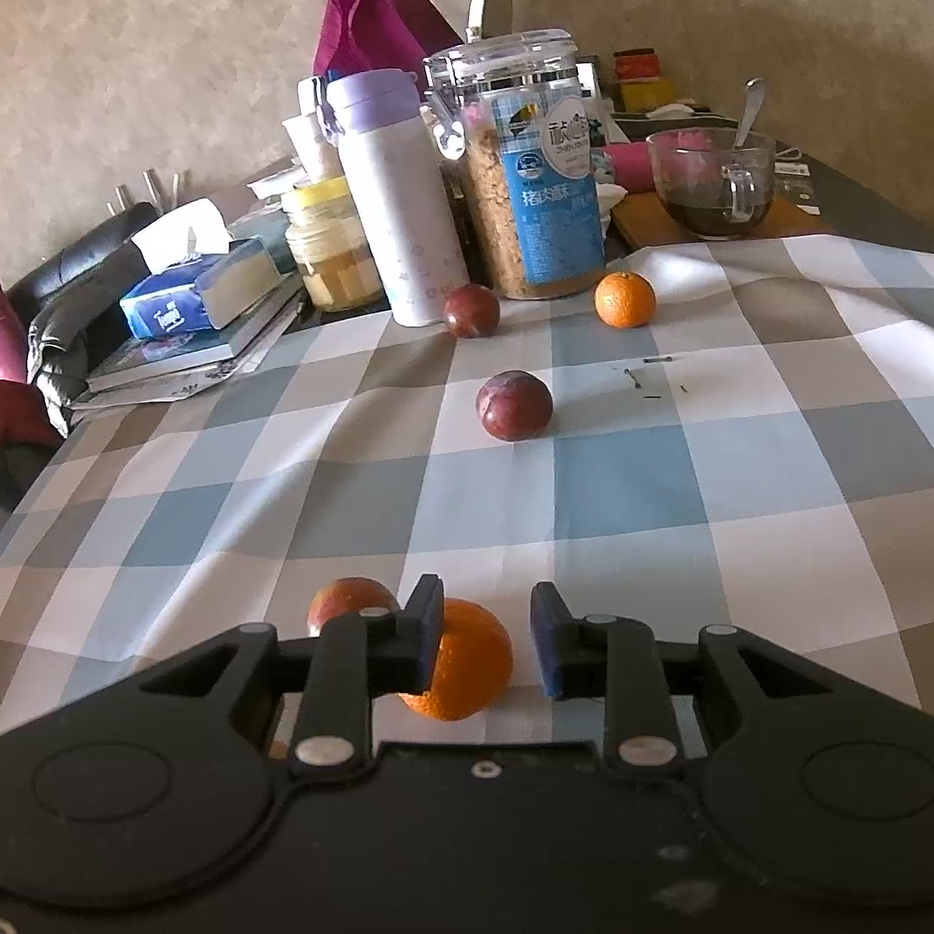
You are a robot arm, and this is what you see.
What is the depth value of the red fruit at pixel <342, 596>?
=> The camera is 18.4 cm from the red fruit at pixel <342, 596>.
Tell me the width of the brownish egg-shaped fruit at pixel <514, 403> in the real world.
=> It's about 3.5 cm across.
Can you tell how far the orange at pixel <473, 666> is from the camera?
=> 15.4 cm, roughly.
